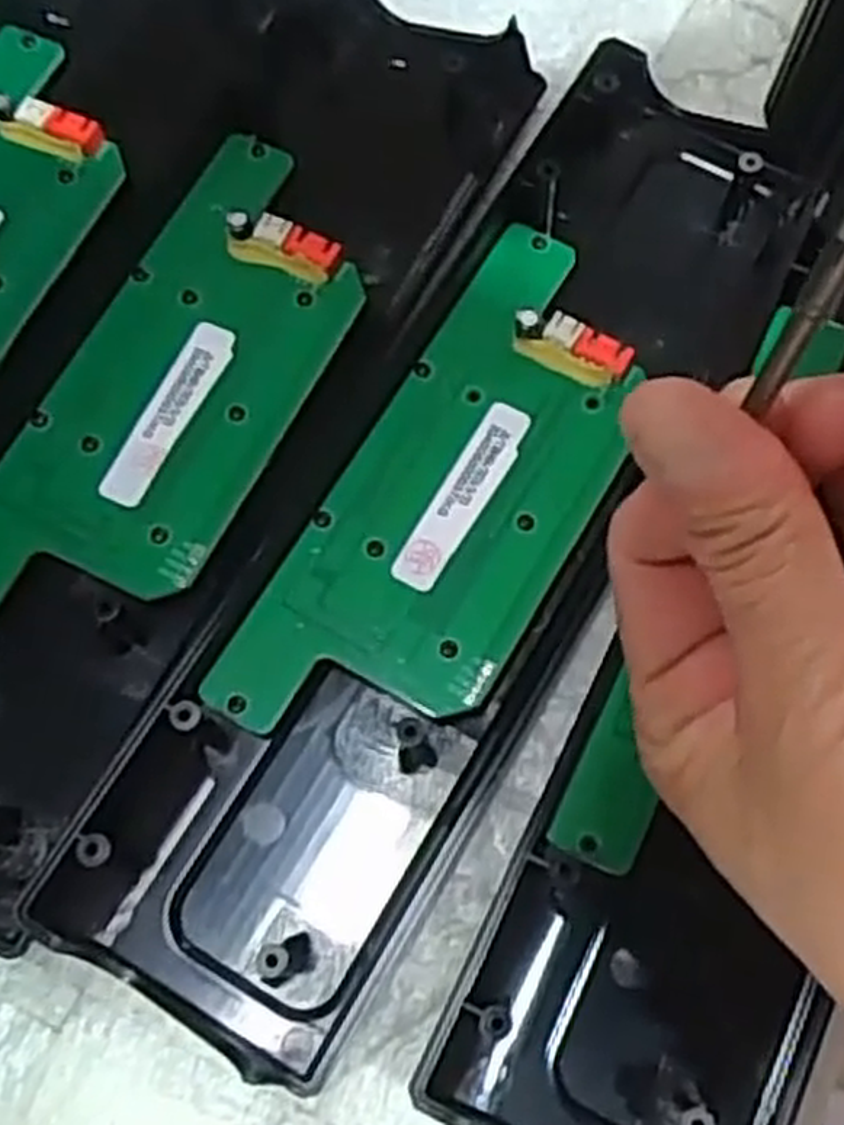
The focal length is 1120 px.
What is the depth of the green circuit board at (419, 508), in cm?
25.4
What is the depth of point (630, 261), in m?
0.248
